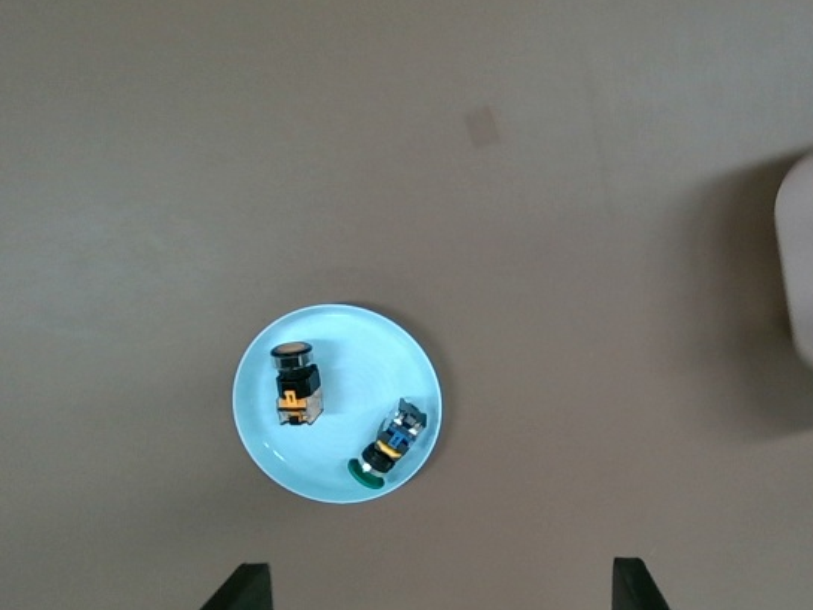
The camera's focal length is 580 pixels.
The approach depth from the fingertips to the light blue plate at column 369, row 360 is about 14.3 in.
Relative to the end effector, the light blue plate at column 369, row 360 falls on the left.
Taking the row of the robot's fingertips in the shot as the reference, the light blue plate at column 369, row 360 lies above it.
